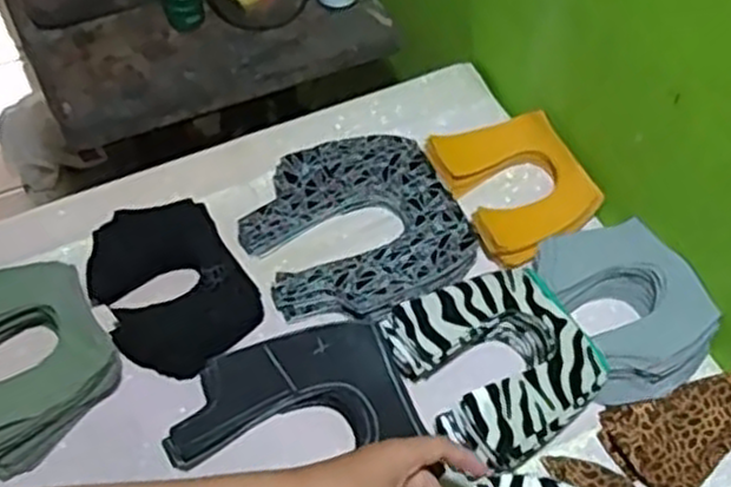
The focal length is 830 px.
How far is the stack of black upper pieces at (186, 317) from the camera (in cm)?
73.3
